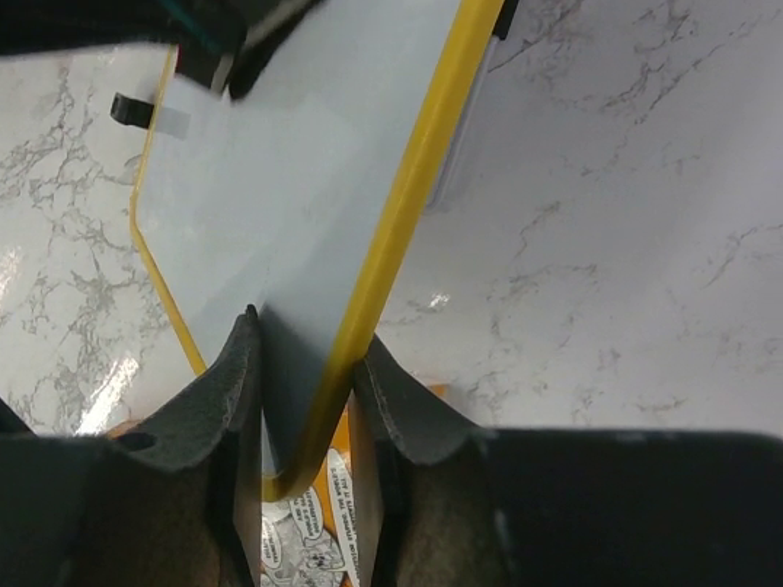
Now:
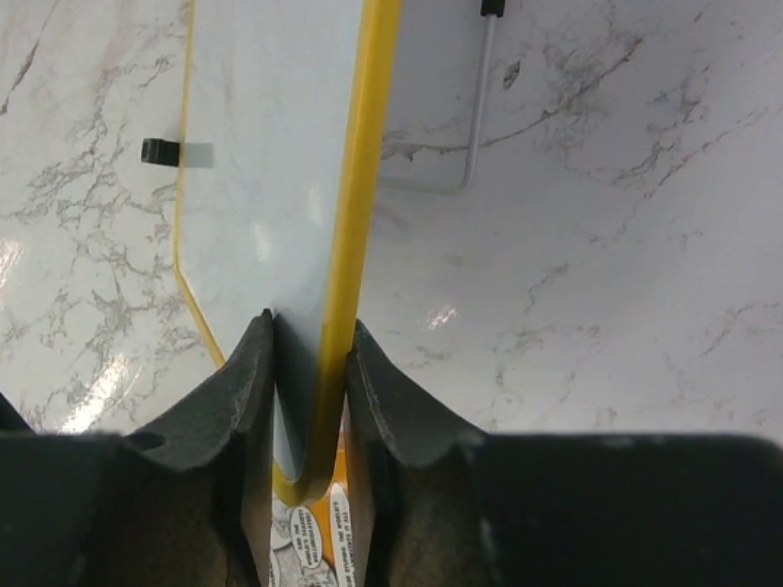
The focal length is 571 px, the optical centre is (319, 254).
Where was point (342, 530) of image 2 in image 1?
[342, 497]
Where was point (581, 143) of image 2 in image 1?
[565, 72]
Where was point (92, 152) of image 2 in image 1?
[60, 126]
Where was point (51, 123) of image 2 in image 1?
[17, 100]
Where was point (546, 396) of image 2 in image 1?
[545, 343]
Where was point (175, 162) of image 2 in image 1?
[146, 124]
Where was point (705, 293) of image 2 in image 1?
[705, 220]
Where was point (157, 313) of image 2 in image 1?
[139, 289]
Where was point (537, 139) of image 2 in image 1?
[519, 71]
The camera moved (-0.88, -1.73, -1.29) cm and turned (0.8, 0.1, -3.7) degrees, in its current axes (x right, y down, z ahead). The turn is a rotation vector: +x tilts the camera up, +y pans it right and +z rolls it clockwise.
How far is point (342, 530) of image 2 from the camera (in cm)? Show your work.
Match in image 1: (342, 497)
Lens distortion: small
Corrected for the turn = (342, 497) rotated by (-0.8, -0.1, 3.7) degrees = (325, 507)
Parallax in y = 507 − 530 = -23 px
Pixels from centre = 507 − 254 = 253 px
Depth = (focal length × move down − pixels from centre × move ahead) / parallax = (571 × (-1.73) − 253 × (-1.29)) / (-23) = (-987.83 − (-326.37)) / (-23) = -661.46 / (-23) = 28.8 cm
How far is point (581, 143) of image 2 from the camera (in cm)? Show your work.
Match in image 1: (565, 72)
Lens distortion: small
Corrected for the turn = (565, 72) rotated by (-0.8, -0.1, 3.7) degrees = (574, 97)
Parallax in y = 97 − 143 = -46 px
Pixels from centre = 97 − 254 = -157 px
Depth = (focal length × move down − pixels from centre × move ahead) / parallax = (571 × (-1.73) − (-157) × (-1.29)) / (-46) = (-987.83 − 202.53) / (-46) = -1190.36 / (-46) = 25.9 cm
